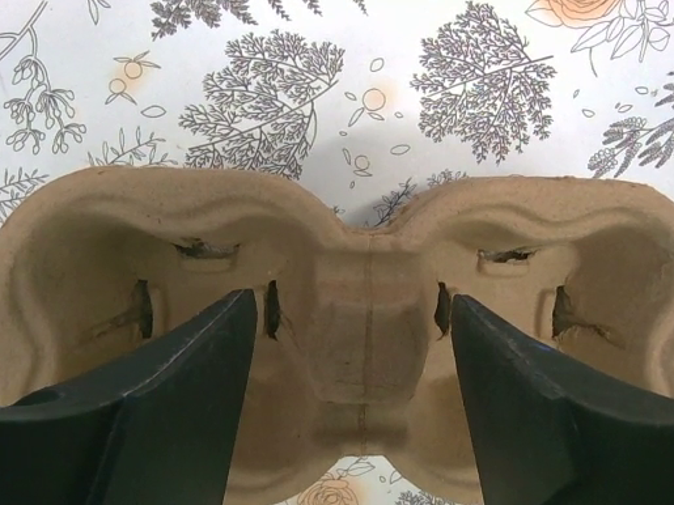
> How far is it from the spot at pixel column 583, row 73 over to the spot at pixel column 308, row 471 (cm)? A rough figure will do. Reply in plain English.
The direct distance between the spot at pixel column 583, row 73 and the spot at pixel column 308, row 471 works out to 19 cm.
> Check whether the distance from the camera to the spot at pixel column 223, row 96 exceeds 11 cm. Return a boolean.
true
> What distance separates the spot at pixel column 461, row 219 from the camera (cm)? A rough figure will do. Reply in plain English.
The distance between the camera and the spot at pixel column 461, row 219 comes out to 15 cm.
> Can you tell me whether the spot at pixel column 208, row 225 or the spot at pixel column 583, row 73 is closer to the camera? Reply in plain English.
Weighing the spot at pixel column 208, row 225 against the spot at pixel column 583, row 73 for camera distance, the nearer is the spot at pixel column 208, row 225.
